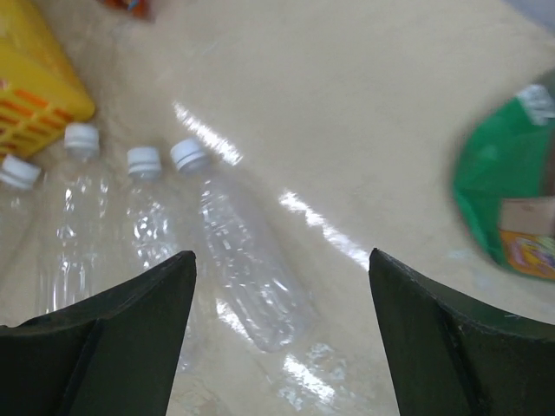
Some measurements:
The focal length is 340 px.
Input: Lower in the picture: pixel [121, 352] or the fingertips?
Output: Pixel [121, 352].
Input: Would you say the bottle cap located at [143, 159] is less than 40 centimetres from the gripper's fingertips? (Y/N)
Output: Y.
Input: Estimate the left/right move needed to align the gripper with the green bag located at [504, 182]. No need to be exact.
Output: Right: 19 centimetres.
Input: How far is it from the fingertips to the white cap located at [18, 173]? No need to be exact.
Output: 32 centimetres.
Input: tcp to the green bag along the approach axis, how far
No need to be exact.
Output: 12 centimetres.
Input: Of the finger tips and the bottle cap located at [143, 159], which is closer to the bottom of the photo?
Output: The finger tips.
